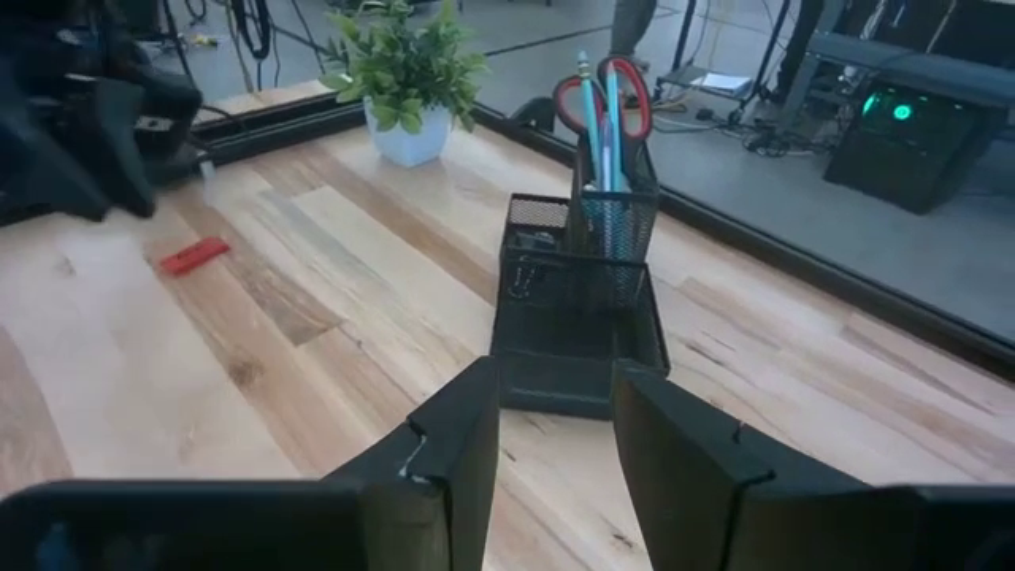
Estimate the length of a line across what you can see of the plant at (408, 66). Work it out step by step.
Real size ≈ 13.7 cm
Edge pixels: (348, 66), (486, 66)
Size in pixels = 486 − 348 = 138 px
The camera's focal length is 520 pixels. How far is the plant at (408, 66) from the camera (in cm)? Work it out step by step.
Distance from the camera = focal length × real size / size in pixels = 520 × 13.7 / 138 = 51.6 cm
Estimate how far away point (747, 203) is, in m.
2.293
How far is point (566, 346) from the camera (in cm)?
36.9
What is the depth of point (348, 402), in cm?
32.3
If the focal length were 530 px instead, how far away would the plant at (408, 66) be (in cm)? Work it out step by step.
Distance from the camera = focal length × real size / size in pixels = 530 × 13.7 / 138 = 52.6 cm
